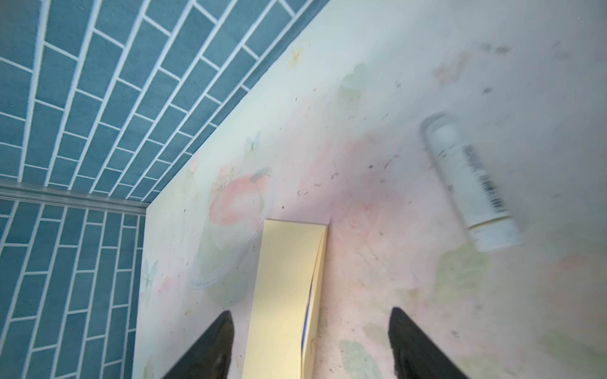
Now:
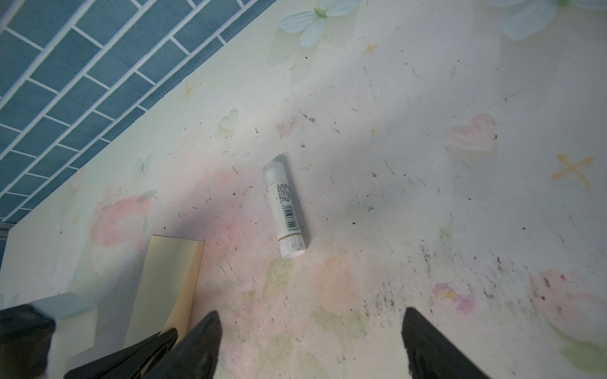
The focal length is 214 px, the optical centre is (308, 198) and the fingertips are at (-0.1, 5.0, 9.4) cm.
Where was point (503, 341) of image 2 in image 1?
out of view
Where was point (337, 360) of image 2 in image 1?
out of view
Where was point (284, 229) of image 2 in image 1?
[487, 211]
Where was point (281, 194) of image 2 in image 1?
[473, 159]
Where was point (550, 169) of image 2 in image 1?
out of view
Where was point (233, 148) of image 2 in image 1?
[363, 111]
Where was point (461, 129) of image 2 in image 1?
out of view
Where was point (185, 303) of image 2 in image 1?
[317, 294]
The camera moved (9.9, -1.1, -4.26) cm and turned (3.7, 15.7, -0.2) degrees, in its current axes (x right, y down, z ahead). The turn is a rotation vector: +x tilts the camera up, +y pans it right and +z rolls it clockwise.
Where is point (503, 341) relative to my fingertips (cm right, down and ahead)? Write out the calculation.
Match in image 1: out of view, so can't triangulate
Depth by eye ≈ 15.0 cm
Right of the camera ≈ 13.7 cm
Down from the camera ≈ 9.4 cm
Offset = (right, down, depth) - fingertips = (13.7, 9.4, 15.0) - (-0.1, 5.0, 9.4) = (13.8, 4.4, 5.6) cm
Would the fingertips close on that exact spot? no
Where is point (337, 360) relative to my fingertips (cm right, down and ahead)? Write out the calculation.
Match in image 1: out of view, so can't triangulate
Depth by eye ≈ 18.7 cm
Right of the camera ≈ 2.5 cm
Down from the camera ≈ 13.3 cm
Offset = (right, down, depth) - fingertips = (2.5, 13.3, 18.7) - (-0.1, 5.0, 9.4) = (2.6, 8.3, 9.3) cm
Would the fingertips close on that exact spot? no
